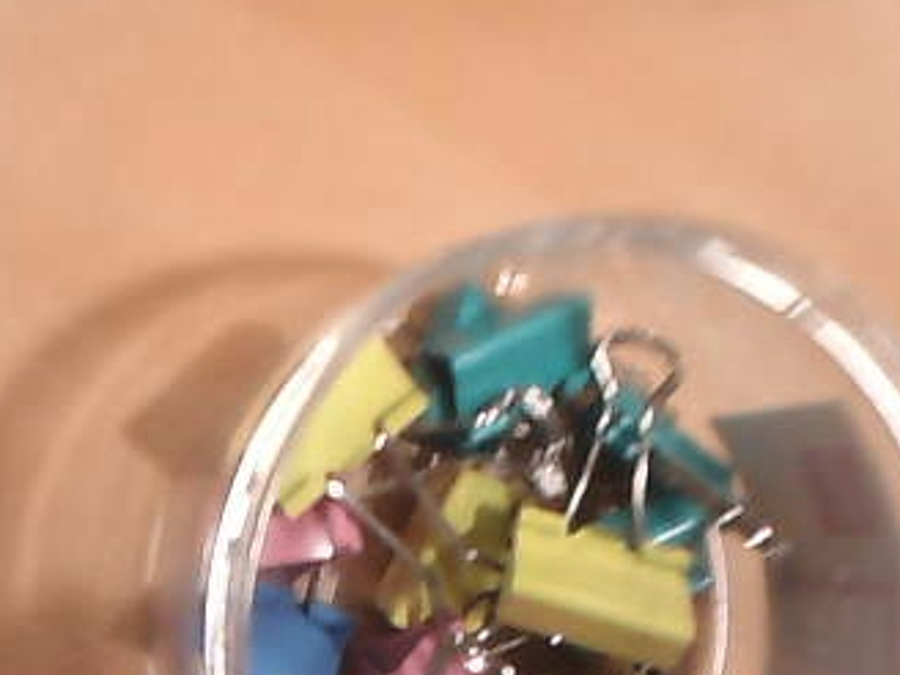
> Can the hand, opened 3 cm, get around the clips? Write 1 for yes and 0 for no.
1
> From end to end, how long is the clips?
roughly 3 cm
> I want to know how far the clips is from the camera.
roughly 17 cm
